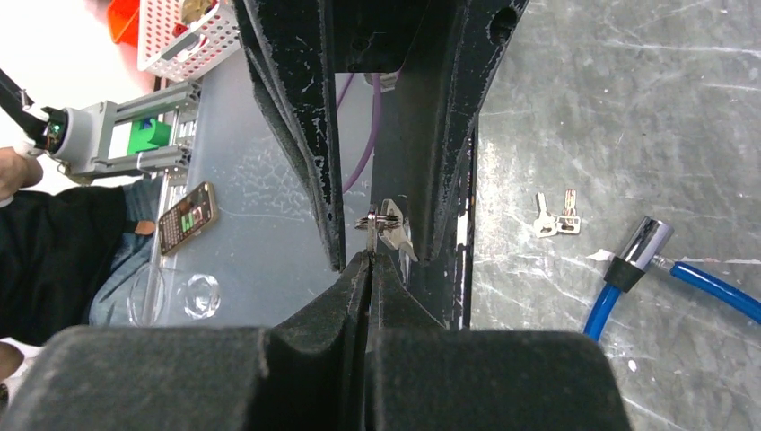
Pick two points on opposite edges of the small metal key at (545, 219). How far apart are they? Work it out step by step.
True size: about 3.3 cm
Edge pixels: (545, 200), (545, 236)
Size in the image = 236 - 200 = 36 px
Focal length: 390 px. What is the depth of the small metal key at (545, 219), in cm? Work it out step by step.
Distance from the camera = focal length * true size / size in the image = 390 * 3.3 / 36 = 35.8 cm
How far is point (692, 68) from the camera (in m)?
0.317
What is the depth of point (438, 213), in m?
0.128
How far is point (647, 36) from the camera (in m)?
0.338
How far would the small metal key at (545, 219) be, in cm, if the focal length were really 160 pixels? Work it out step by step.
Distance from the camera = focal length * true size / size in the image = 160 * 3.3 / 36 = 14.7 cm
